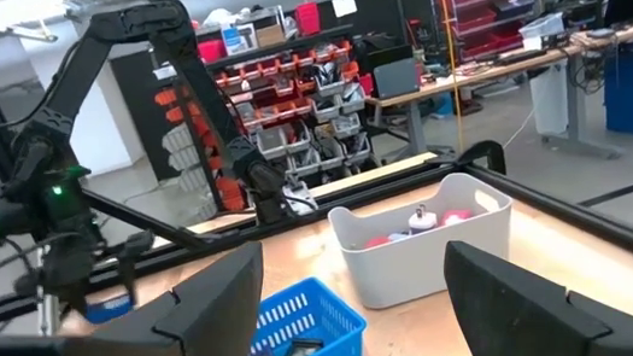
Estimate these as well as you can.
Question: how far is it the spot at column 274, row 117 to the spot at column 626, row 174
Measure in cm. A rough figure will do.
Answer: 214

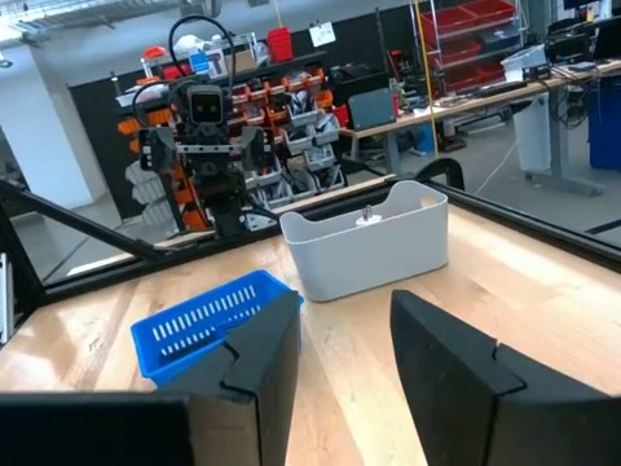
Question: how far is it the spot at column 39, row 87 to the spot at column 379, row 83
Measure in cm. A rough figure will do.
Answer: 458

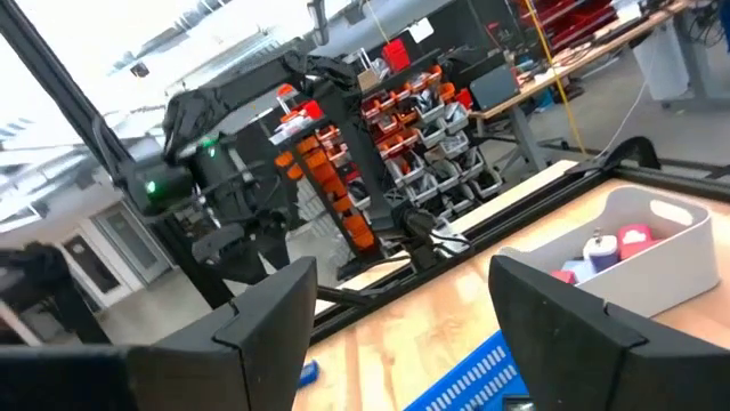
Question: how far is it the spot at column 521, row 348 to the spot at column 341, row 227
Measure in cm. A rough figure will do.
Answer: 277

